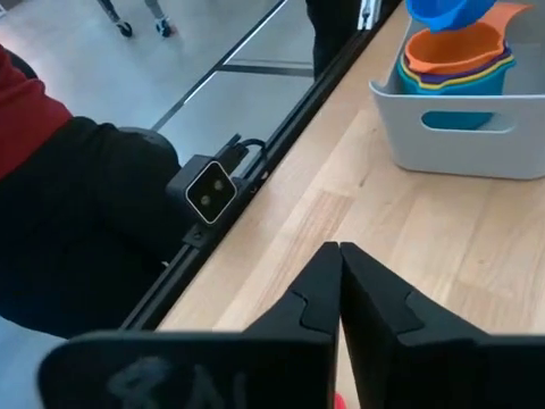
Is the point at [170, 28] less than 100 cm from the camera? Nope
